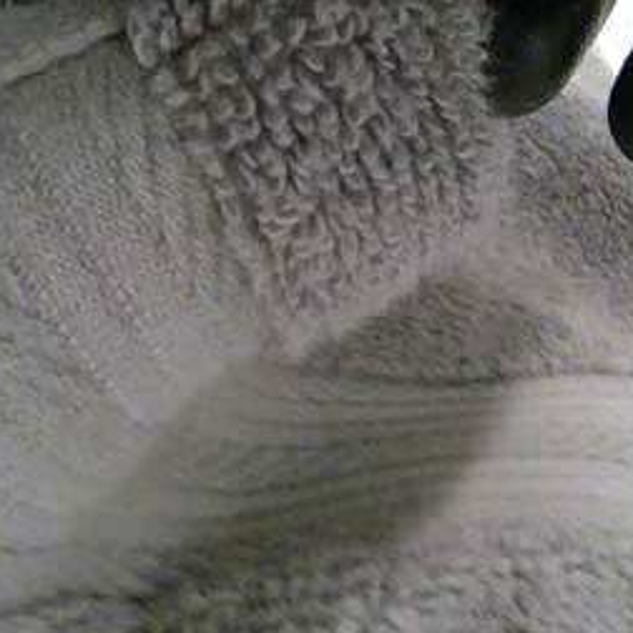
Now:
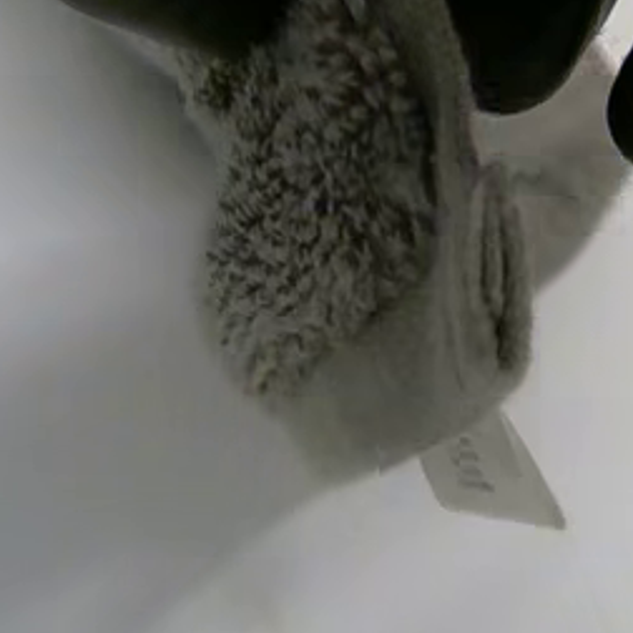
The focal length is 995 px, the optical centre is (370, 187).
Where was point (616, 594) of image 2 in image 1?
out of view
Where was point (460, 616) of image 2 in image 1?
out of view
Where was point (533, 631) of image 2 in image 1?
out of view
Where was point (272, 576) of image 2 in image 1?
out of view
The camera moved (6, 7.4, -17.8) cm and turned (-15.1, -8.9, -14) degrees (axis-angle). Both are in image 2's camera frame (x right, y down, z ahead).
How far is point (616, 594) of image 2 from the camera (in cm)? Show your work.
In image 1: out of view, so can't triangulate
Depth by eye ≈ 34.5 cm
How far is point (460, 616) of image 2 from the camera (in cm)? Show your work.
In image 1: out of view, so can't triangulate
Depth by eye ≈ 31.6 cm
